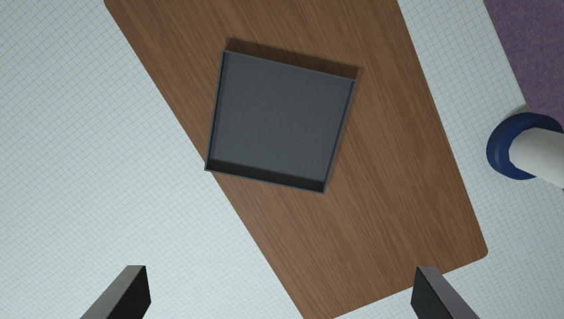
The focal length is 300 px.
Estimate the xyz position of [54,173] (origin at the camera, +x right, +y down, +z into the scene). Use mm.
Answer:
(-322, 19, 418)

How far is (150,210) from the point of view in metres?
0.436

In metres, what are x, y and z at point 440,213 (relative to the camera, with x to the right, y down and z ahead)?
(0.235, 0.080, 0.438)

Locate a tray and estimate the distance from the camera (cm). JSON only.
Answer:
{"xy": [277, 122], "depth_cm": 39.4}

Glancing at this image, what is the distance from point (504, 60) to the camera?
0.374 m

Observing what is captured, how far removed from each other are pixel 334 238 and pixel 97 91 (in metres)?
0.387

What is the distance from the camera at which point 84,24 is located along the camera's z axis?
361mm

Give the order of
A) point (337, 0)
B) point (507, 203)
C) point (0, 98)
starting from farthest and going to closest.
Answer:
point (507, 203), point (0, 98), point (337, 0)

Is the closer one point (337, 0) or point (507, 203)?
point (337, 0)

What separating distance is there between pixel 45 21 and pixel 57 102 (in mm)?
98

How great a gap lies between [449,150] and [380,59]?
0.527 ft

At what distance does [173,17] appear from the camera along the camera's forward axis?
1.175ft

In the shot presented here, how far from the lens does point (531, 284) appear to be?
476mm

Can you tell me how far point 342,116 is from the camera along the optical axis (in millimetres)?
387

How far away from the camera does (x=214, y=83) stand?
38.1 centimetres

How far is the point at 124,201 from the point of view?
1.416 feet

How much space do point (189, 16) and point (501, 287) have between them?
0.613 meters
